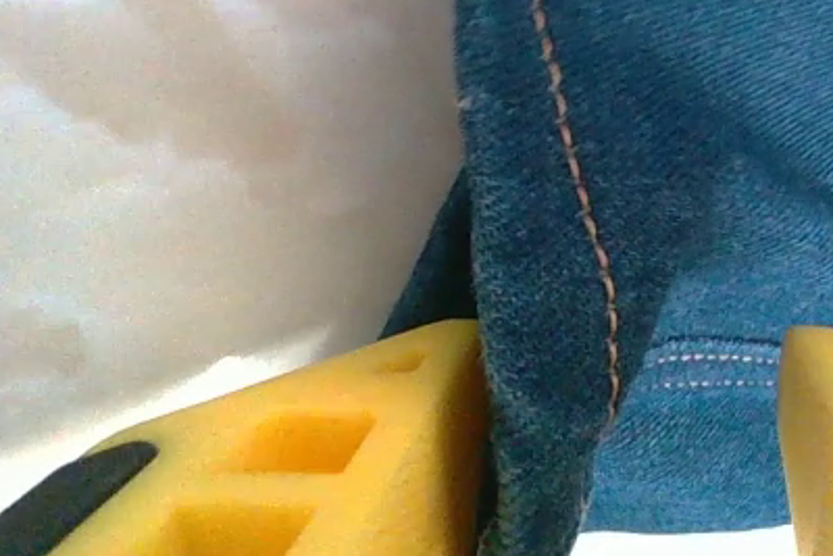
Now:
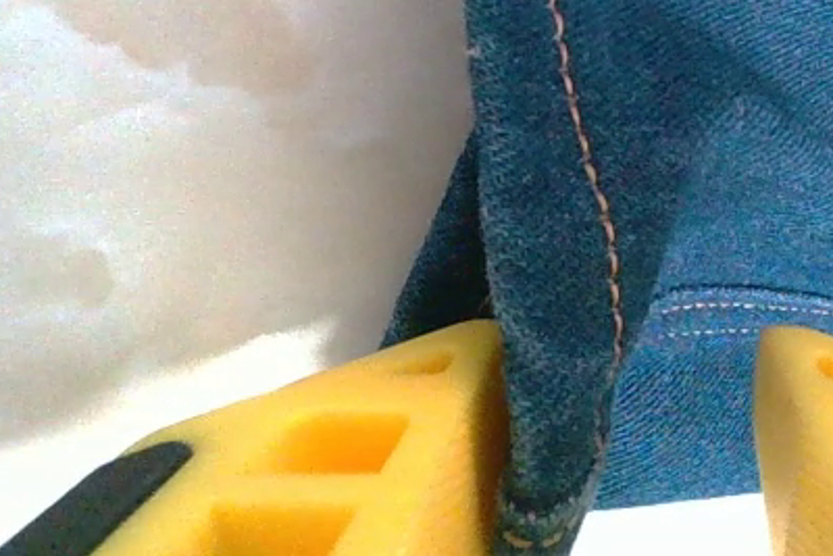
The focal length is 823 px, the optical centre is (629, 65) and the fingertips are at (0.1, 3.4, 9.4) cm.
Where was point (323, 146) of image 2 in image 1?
[307, 214]
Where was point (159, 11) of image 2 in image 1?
[145, 87]
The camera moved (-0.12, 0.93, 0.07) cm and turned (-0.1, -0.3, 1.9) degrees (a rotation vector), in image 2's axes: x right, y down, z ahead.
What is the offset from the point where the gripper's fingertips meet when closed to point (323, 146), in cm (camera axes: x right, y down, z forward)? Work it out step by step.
Same point in image 1: (307, 214)
Lens distortion: small
Corrected for the turn = (307, 214) rotated by (0.1, 0.3, -1.9) degrees = (317, 223)
Disparity in y = 223 - 146 = 77 px
Pixels from centre = 223 - 65 = 158 px
Depth = (focal length * move down - pixels from centre * move ahead) / disparity = (823 * 0.93 - 158 * 0.07) / 77 = (765.39 - 11.06) / 77 = 754.33 / 77 = 9.8 cm
Right of the camera = (x - centre x) * depth / focal length = (323 - 629) * 9.8 / 823 = -3.6 cm
Down from the camera = (y - centre y) * depth / focal length = (146 - 65) * 9.8 / 823 = 1.0 cm
Offset = (right, down, depth) - fingertips = (-3.6, 1.0, 9.8) - (0.1, 3.4, 9.4) = (-3.7, -2.4, 0.4) cm
If I closed now, would that point be between the fingertips? no
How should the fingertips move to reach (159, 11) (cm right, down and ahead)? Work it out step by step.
Same point in image 1: (145, 87)
Lens distortion: small
Corrected for the turn = (145, 87) rotated by (0.1, 0.3, -1.9) degrees = (152, 101)
Disparity in y = 101 - 11 = 90 px
Pixels from centre = 101 - 65 = 36 px
Depth = (focal length * move down - pixels from centre * move ahead) / disparity = (823 * 0.93 - 36 * 0.07) / 90 = (765.39 - 2.52) / 90 = 762.87 / 90 = 8.5 cm
Right of the camera = (x - centre x) * depth / focal length = (159 - 629) * 8.5 / 823 = -4.9 cm
Down from the camera = (y - centre y) * depth / focal length = (11 - 65) * 8.5 / 823 = -0.6 cm
Offset = (right, down, depth) - fingertips = (-4.9, -0.6, 8.5) - (0.1, 3.4, 9.4) = (-5.0, -4.0, -0.9) cm
If I closed now, would that point be between the fingertips? no
